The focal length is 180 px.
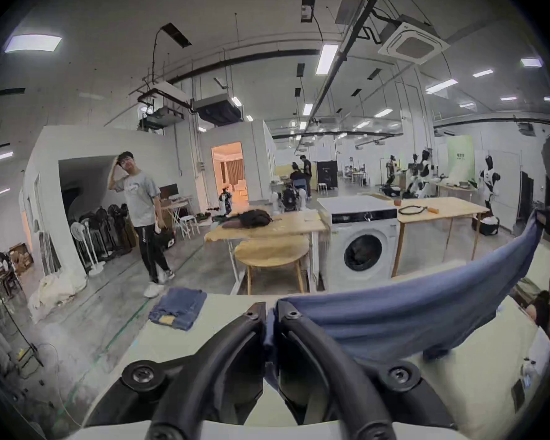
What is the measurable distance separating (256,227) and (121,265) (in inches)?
122.66

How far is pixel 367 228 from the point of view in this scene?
1.23 metres

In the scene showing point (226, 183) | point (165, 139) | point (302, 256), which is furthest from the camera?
point (226, 183)

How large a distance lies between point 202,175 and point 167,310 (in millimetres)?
5867

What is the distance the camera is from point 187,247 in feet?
10.27

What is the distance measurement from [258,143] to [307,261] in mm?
5093

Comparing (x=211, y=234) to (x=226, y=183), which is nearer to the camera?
(x=211, y=234)

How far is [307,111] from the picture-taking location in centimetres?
609.3

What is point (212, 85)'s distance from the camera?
17.654 ft

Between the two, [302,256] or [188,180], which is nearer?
[302,256]

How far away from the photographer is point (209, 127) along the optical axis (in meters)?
5.74

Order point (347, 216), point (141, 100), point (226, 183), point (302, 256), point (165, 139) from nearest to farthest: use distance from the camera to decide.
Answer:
point (347, 216)
point (302, 256)
point (141, 100)
point (165, 139)
point (226, 183)

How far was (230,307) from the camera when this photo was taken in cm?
77.4

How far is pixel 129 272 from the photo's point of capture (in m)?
2.26

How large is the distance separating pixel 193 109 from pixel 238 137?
193.8 cm

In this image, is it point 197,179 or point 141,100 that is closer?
point 141,100

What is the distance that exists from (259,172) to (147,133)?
395.7cm

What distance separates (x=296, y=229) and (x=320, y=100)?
6.08m

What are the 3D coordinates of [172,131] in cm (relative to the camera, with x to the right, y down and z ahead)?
(-346.6, -306.2, 487.0)

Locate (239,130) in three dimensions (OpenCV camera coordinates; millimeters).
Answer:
(-1195, -3146, 5589)

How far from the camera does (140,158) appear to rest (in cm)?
377.6

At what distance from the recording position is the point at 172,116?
414.0cm

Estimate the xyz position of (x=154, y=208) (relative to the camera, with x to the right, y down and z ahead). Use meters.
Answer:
(-1.403, -0.151, 1.745)
